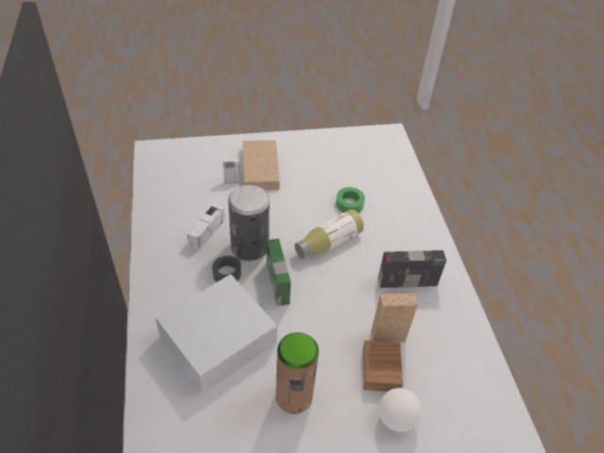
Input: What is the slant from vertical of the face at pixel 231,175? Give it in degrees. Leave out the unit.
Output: 0
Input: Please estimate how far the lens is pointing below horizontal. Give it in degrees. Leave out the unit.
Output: 48
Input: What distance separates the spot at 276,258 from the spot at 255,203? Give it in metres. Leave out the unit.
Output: 0.092
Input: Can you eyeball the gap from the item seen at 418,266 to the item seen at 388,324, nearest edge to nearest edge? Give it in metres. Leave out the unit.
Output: 0.082
